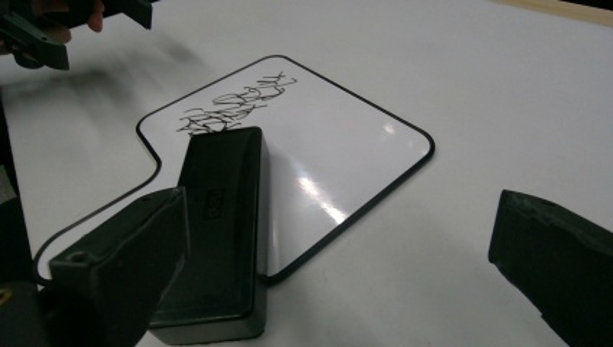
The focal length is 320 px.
camera to point (x=133, y=86) longer than camera to the eraser at (x=217, y=217)? Yes or no?

Yes.

How far is point (x=174, y=80) from where the picture was taken? Measure in metres. A rough figure will do.

0.33 m from the camera.

Which lies at a shorter distance from the camera: point (x=305, y=129) or point (x=204, y=265)?

Point (x=204, y=265) is closest.

If I'm looking through this camera, how far away is point (x=48, y=249)? Measure in metres. A rough figure will do.

Somewhere near 0.20 m.

Which of point (x=396, y=321) or point (x=152, y=260) is the shorter distance from the camera?

The nearer one is point (x=152, y=260).

